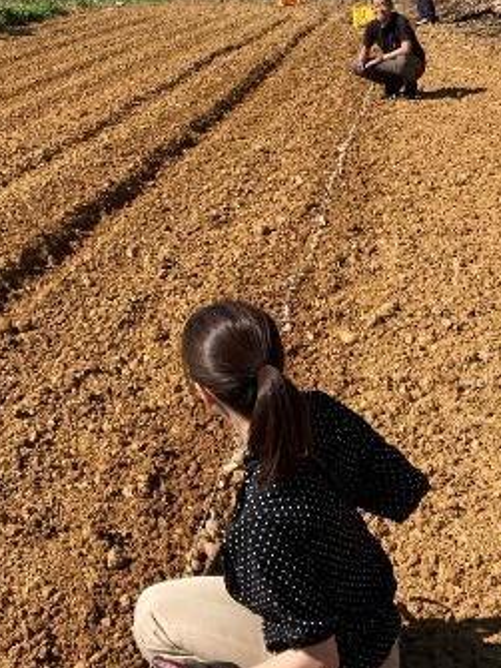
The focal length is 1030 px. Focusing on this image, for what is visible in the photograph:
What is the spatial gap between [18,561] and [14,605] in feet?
0.59

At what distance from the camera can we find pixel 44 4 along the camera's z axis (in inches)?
694

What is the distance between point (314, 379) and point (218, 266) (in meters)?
1.20

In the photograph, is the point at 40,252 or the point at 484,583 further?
the point at 40,252

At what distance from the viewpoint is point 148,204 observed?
584 cm

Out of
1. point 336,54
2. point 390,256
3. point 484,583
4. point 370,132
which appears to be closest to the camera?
point 484,583

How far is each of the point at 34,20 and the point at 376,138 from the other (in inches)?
420

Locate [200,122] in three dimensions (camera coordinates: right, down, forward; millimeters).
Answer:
(-377, -1597, 7658)

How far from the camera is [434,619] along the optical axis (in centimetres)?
275

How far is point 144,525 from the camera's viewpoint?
3.15 m

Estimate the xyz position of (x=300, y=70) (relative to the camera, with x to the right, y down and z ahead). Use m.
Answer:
(0.48, -2.54, 9.72)

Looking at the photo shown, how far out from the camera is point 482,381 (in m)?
3.76

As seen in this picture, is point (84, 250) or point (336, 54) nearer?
point (84, 250)

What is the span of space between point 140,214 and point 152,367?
184 centimetres

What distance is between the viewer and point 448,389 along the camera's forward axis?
12.3ft

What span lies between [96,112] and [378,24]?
7.55 ft

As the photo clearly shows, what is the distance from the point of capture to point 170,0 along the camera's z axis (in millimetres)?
19638

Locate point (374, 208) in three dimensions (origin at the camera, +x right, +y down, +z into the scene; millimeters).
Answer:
(670, -683, 5534)

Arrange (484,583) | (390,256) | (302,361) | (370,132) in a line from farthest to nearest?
(370,132) > (390,256) > (302,361) > (484,583)

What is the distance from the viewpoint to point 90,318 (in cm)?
447

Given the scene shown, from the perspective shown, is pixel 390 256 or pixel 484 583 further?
pixel 390 256

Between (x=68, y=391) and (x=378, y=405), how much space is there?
1151 millimetres

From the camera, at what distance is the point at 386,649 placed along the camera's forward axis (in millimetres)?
2197
